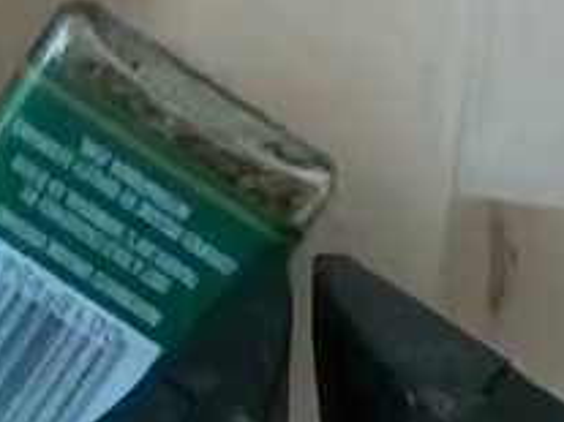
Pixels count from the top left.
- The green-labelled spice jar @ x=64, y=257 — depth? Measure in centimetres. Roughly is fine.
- 10 centimetres, roughly.
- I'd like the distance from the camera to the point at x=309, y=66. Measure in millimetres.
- About 146 millimetres from the camera.
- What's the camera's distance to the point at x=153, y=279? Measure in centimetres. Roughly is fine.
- It's about 10 centimetres away.
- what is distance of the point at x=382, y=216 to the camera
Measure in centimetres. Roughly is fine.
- Approximately 15 centimetres.
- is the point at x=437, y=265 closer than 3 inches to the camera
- No
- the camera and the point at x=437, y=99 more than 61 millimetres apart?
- Yes
